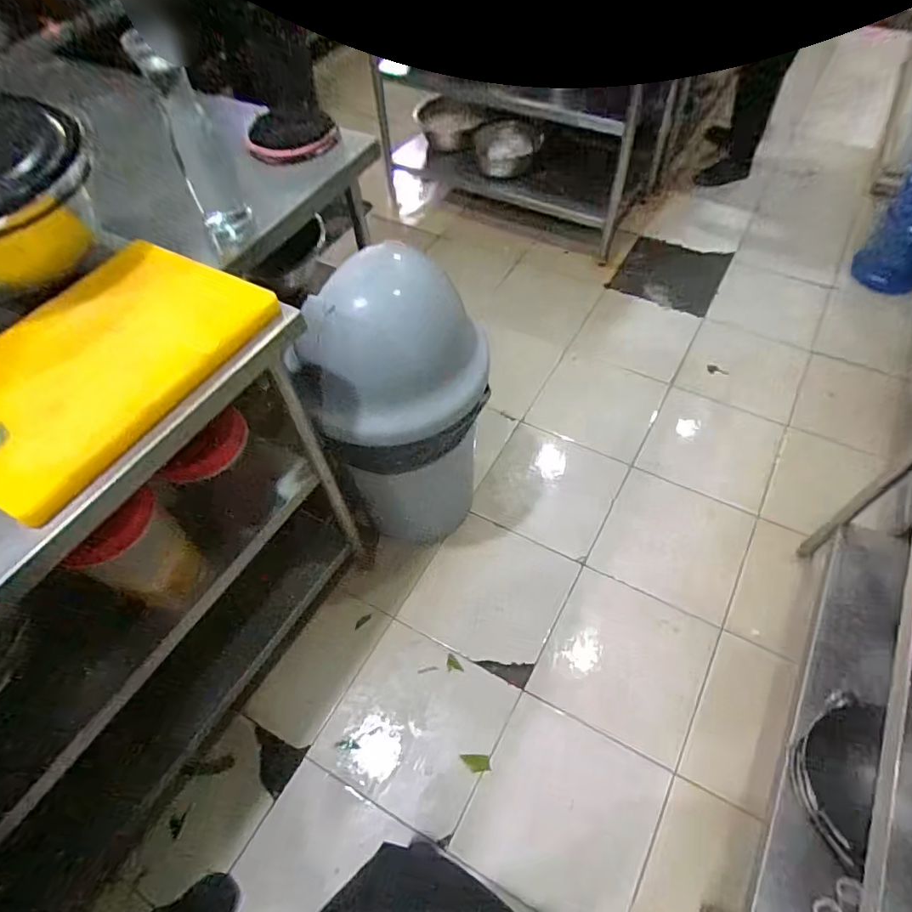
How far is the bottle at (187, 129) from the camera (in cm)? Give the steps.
Edge pixels: (132, 26), (235, 254)
Real span ~ 43.1 cm
Apparent span = sqrt((235 - 132)**2 + (254 - 26)**2) = 250 px
Focal length ~ 510 px
Depth = focal length * real span / apparent span = 510 * 43.1 / 250 = 87.9 cm
